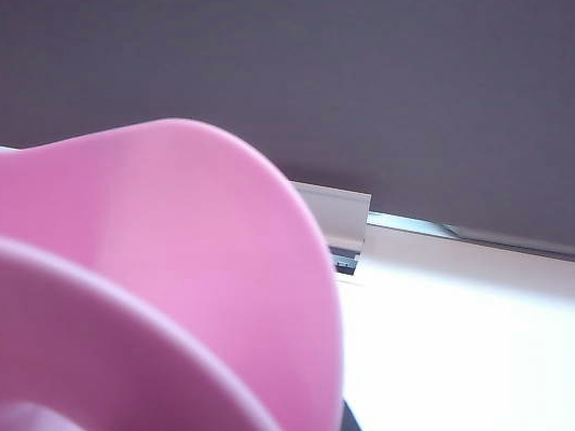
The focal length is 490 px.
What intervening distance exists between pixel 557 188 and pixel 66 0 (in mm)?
610

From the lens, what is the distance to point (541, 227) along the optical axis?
0.561 metres

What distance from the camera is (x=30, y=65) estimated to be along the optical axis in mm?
639

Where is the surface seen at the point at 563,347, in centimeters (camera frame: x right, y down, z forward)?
(23.2, 11.1, 41.1)

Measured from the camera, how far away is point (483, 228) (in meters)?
0.578

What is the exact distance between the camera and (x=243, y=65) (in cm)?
57.1

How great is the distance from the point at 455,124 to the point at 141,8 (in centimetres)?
38.5

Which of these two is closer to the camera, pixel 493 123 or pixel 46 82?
pixel 493 123

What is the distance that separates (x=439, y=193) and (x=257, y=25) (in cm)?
28.3

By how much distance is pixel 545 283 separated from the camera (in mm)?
513

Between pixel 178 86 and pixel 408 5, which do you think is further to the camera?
pixel 178 86

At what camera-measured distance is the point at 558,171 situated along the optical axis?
534 millimetres

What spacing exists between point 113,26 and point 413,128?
0.376m

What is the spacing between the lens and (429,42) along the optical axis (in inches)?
20.31

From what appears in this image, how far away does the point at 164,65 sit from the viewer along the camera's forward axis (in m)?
0.596

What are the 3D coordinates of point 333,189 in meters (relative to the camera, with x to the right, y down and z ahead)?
(0.055, -0.031, 0.577)

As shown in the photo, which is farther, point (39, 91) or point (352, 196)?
point (39, 91)

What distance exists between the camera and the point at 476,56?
51.0 centimetres

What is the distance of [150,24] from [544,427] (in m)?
0.558

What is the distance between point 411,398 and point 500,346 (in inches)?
4.42

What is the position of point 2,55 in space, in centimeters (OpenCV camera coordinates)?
(-36.9, -20.8, 64.3)
